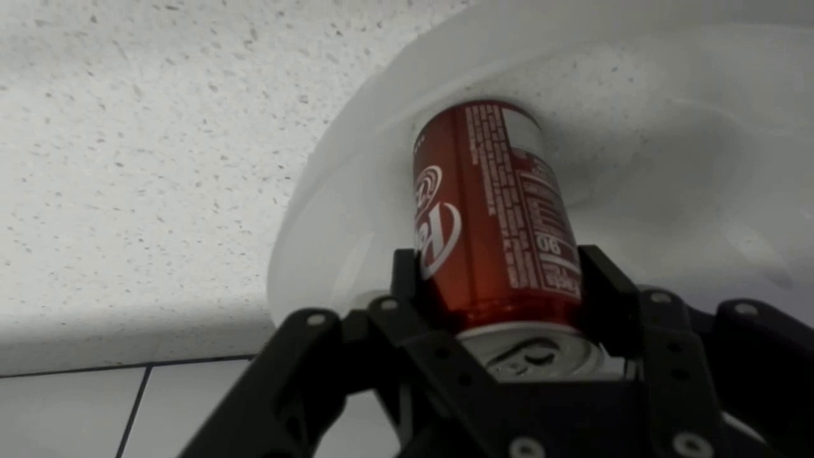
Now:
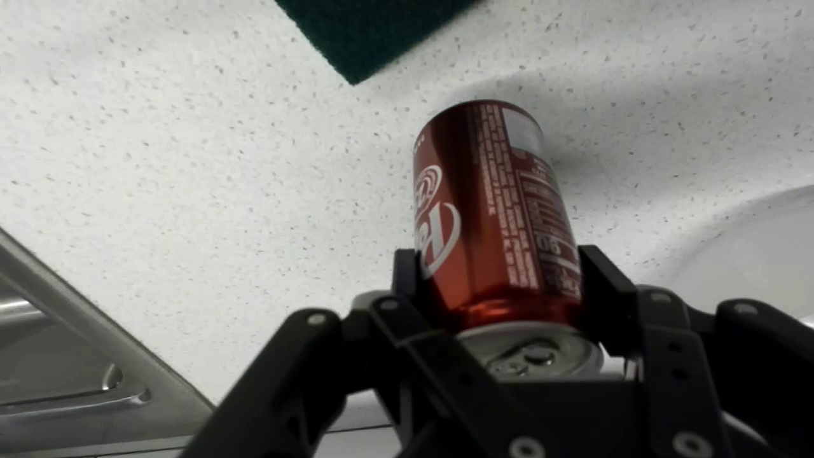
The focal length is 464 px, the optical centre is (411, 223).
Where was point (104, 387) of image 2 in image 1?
out of view
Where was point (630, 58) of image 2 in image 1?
out of view
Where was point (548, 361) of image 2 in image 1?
moved
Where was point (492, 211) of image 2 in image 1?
moved
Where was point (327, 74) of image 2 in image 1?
out of view
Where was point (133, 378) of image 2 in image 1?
out of view
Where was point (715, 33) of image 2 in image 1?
out of view
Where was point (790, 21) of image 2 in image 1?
out of view
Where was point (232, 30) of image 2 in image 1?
out of view
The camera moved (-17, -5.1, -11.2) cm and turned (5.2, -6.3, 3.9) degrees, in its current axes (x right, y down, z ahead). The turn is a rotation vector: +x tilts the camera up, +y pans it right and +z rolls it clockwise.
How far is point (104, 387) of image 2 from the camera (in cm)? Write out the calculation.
In image 1: out of view, so can't triangulate
Depth by eye ~ 44.2 cm
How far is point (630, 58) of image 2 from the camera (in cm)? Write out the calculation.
In image 1: out of view, so can't triangulate
Depth by eye ~ 21.6 cm
